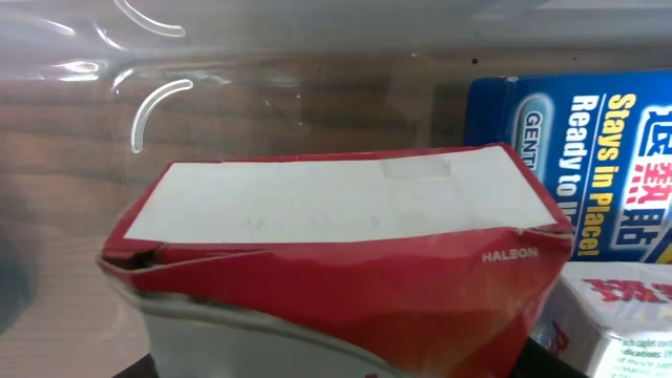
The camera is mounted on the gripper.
Input: What depth would a depth sensor at the camera report for pixel (156, 69)? (in inches)
Output: 4in
Input: Find the depth of pixel (344, 16). (in inches)
Output: 4in
Input: camera to pixel (377, 25) distance pls
(in inches)
Output: 4in
Input: Let me know the depth of pixel (392, 129). (in inches)
Output: 4in
Input: What's the depth to pixel (41, 91)? (in inches)
Output: 4in
Input: Where along the depth axis is pixel (652, 43), counting from the camera? (in inches)
Output: 4in
Input: Please estimate how far pixel (392, 129) lies from pixel (338, 187). (in inches)
Output: 2in
